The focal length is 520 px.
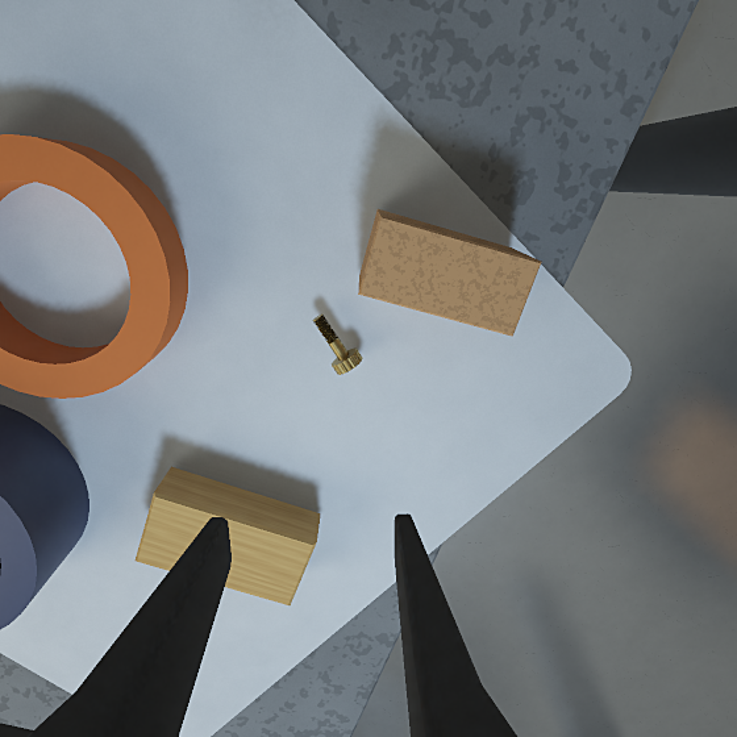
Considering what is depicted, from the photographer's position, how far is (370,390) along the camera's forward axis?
10.21 inches

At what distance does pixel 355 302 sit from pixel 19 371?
0.152m

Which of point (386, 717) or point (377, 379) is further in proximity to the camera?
point (386, 717)

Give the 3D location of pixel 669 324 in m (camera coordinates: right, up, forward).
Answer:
(0.548, 0.080, 0.948)

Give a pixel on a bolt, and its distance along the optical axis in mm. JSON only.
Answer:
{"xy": [337, 348], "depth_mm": 241}

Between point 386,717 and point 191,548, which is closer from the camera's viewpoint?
point 191,548

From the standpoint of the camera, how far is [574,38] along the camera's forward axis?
209 millimetres

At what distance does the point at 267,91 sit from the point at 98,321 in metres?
0.130

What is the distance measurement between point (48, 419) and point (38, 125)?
5.41 inches

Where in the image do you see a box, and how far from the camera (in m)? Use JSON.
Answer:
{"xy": [446, 273], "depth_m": 0.195}

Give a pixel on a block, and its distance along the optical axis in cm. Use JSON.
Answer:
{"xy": [255, 533], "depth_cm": 25.6}

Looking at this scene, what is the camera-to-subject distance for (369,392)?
26.0 cm

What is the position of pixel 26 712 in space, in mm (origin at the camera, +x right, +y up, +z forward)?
(-219, -221, 335)

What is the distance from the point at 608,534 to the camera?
1104 mm

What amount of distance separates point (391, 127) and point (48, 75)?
14.1 centimetres

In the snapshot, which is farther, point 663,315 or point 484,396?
point 663,315

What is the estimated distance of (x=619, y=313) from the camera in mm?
941

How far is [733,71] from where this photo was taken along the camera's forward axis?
2.660 ft

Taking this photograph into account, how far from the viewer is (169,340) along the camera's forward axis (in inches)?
9.67

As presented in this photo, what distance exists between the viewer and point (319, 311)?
0.805 ft
